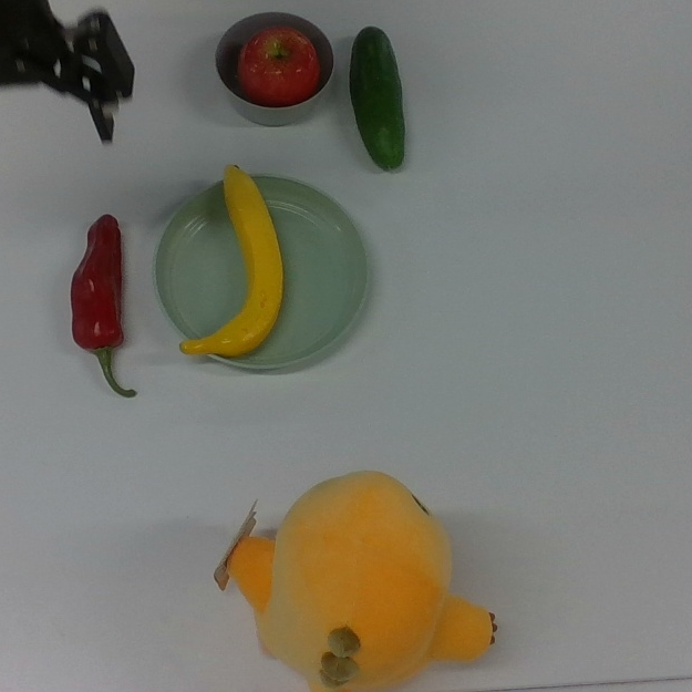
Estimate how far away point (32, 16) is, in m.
0.59
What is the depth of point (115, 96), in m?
0.66
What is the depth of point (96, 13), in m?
0.63
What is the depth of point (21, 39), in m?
0.60
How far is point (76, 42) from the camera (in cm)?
63.1
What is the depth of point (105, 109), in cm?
68.1
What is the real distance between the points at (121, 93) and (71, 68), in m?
0.04
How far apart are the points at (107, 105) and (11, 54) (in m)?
0.07
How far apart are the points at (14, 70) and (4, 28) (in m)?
0.05
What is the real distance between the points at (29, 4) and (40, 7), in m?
0.01
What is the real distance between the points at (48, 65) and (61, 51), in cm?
1.6
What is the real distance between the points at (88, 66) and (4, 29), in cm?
8.9
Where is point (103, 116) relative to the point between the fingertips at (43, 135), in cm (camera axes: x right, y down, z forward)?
4.8, -0.9, -2.8
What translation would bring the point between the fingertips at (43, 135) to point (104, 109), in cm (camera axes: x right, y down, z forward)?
5.0, -1.3, -3.4
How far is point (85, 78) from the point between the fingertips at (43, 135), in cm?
6.4
